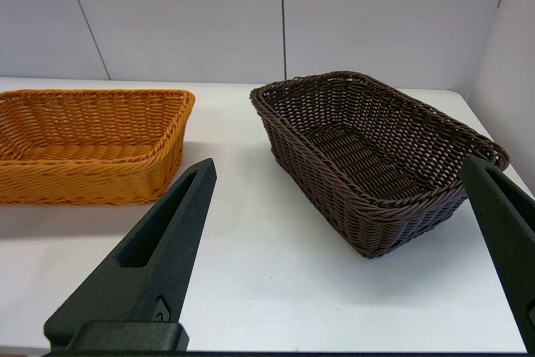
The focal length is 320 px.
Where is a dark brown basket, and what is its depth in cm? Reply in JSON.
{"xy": [370, 149], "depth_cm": 46.9}
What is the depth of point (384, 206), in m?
0.272
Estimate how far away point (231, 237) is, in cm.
35.0
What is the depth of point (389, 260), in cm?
32.5
